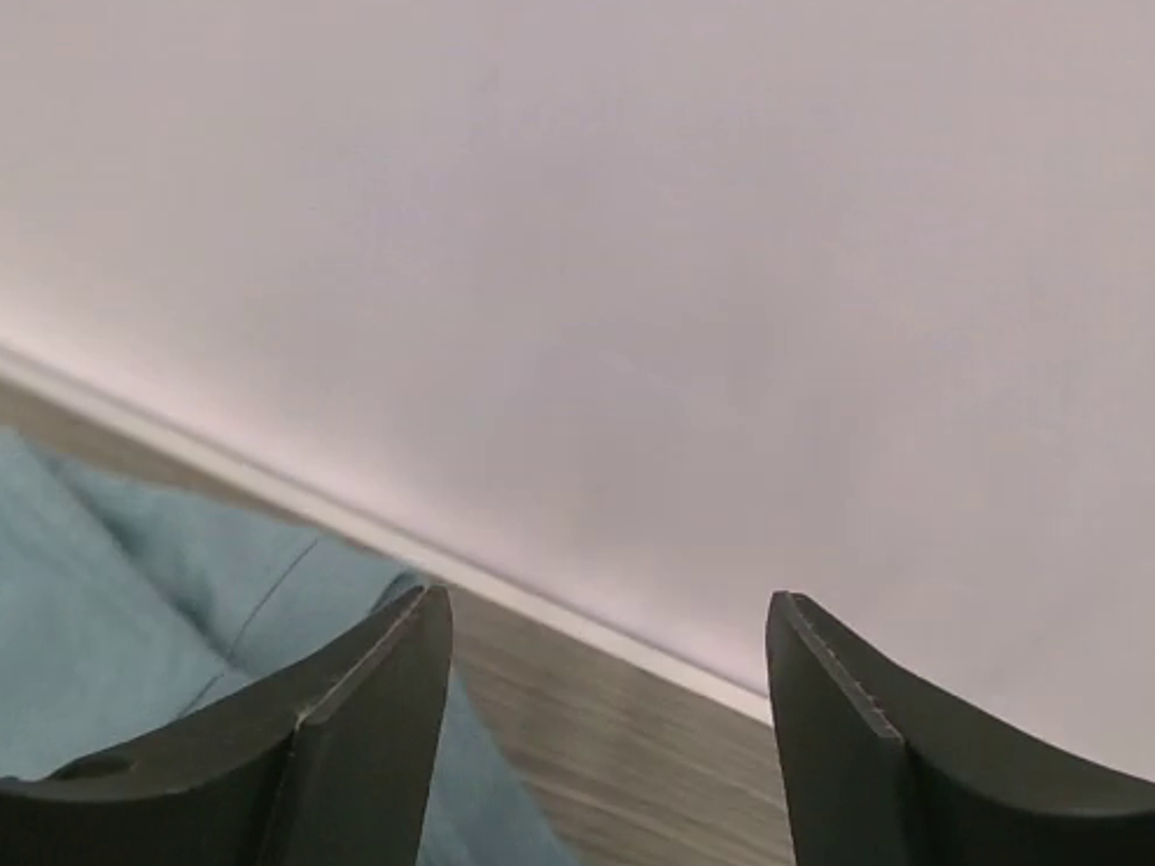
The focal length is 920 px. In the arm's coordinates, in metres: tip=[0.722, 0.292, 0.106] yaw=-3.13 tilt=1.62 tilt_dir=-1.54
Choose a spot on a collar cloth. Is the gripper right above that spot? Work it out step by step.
Collar cloth: pixel (33, 626)
Where the gripper would land: (501, 789)
Gap right in the image ≈ -0.092 m
Gap up in the image ≈ 0.006 m
Image right, in the arm's axes = (cos(yaw), sin(yaw)) = (cos(-3.13), sin(-3.13)) = (-1.000, -0.012)
Image up, in the arm's axes = (-sin(yaw), cos(yaw)) = (0.012, -1.000)
Move = gap right × image right + gap up × image up = -0.092 × (-1.000, -0.012) + 0.006 × (0.012, -1.000) = (0.092, -0.005) m
New position = tip + move = (0.722, 0.292) + (0.092, -0.005) = (0.814, 0.287) m
Length of the move = √(0.092² + (-0.005)²) = 0.092 m
Lined up (within 0.02 m)? 0.092 ≥ 0.02, so no
